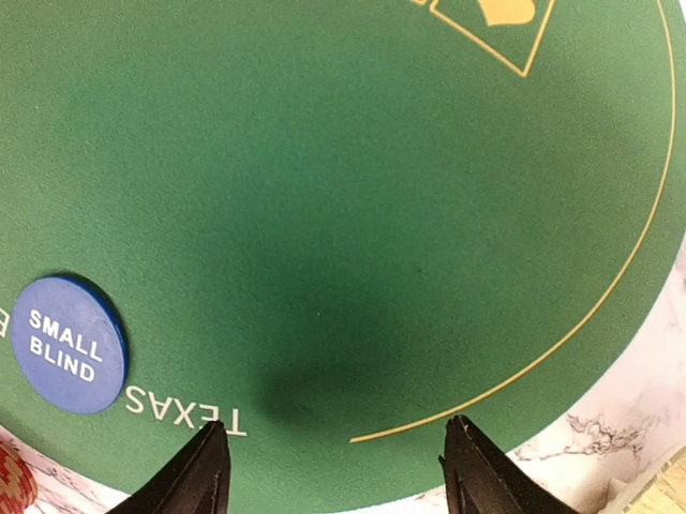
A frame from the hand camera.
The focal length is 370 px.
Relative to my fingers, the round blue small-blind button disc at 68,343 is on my left.
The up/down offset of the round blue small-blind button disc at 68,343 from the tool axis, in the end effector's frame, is 1.9 cm up.
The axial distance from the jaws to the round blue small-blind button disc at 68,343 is 1.4 cm.
